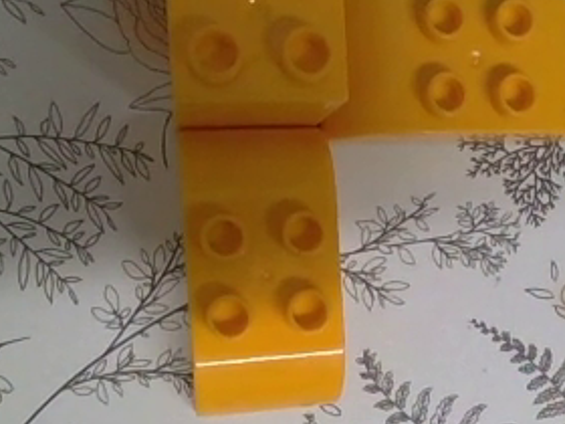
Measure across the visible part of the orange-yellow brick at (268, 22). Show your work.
Real span ≈ 3.1 cm
Edges: (169, 24), (344, 21)
Span in pixels = √((344 − 169)² + (24 − 21)²) = 175 px
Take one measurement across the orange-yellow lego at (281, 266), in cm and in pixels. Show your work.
Real span ≈ 3.0 cm
Edges: (189, 273), (338, 263)
Span in pixels = √((338 − 189)² + (273 − 263)²) = 149 px
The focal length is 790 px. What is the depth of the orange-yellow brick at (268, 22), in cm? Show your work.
Distance = focal length × real span ÷ span in pixels = 790 × 3.1 ÷ 175 = 14.0 cm
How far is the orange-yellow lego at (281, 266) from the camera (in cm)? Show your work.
Distance = focal length × real span ÷ span in pixels = 790 × 3.0 ÷ 149 = 15.9 cm
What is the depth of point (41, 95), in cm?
16.7
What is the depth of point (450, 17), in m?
0.167
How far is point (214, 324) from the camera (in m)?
0.158
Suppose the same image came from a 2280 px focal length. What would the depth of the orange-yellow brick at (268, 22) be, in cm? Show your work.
Distance = focal length × real span ÷ span in pixels = 2280 × 3.1 ÷ 175 = 40.4 cm
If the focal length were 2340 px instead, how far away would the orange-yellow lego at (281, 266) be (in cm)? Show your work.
Distance = focal length × real span ÷ span in pixels = 2340 × 3.0 ÷ 149 = 47.1 cm
